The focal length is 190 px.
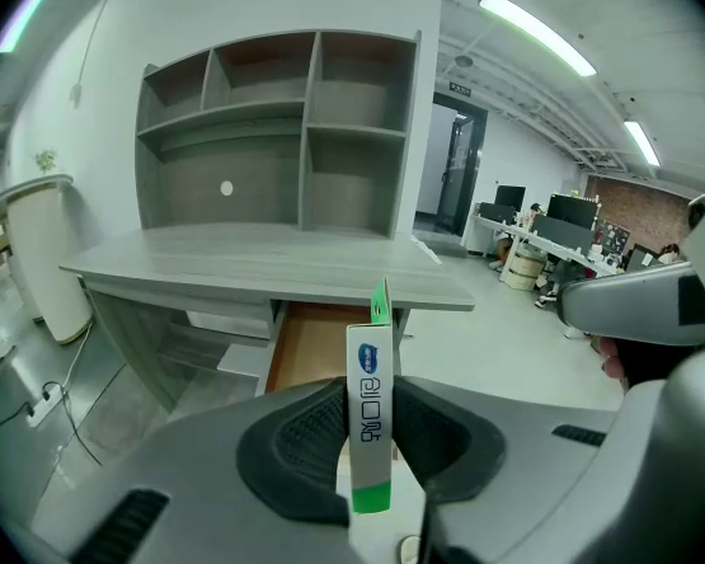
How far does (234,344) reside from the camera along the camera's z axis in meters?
0.649

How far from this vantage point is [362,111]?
1.483 ft

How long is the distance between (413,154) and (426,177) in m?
3.615

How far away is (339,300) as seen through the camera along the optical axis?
227 millimetres

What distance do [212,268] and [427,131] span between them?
666 mm

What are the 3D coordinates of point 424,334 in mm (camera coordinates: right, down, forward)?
(486, 355, 1210)

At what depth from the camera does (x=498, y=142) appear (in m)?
2.387

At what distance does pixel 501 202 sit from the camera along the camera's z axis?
93.51 inches

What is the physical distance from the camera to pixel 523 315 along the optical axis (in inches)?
59.91

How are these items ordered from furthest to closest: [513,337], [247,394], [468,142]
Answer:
[468,142]
[513,337]
[247,394]

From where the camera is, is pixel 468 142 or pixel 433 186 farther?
pixel 433 186

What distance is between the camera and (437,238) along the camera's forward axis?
10.188ft

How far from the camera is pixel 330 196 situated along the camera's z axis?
1.868 feet

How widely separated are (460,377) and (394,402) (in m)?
1.118

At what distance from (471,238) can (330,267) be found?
3668 millimetres

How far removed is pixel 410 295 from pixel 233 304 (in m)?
0.276

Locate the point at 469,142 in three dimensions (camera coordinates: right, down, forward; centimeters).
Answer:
(202.4, -246.7, 261.1)

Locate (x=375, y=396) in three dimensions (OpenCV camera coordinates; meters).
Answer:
(0.012, 0.060, 0.090)

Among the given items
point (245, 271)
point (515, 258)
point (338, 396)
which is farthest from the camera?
point (515, 258)

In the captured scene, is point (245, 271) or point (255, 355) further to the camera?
point (255, 355)

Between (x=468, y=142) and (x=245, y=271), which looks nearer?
(x=245, y=271)

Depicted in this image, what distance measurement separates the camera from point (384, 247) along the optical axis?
1.423 ft

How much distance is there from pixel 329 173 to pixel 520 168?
410.6 centimetres
